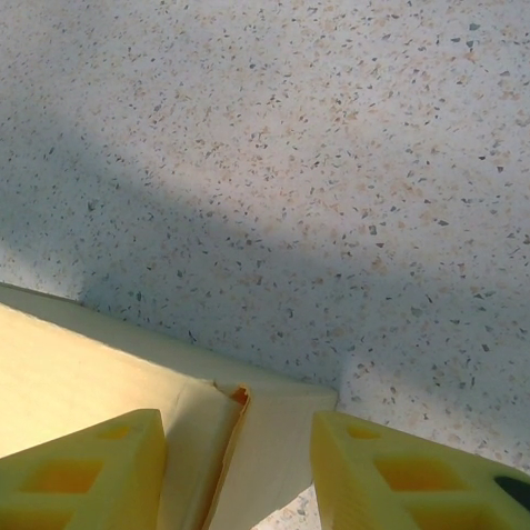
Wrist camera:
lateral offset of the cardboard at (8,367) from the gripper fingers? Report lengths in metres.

Left by 0.064 metres

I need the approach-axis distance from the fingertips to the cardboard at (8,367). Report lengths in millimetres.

28 millimetres

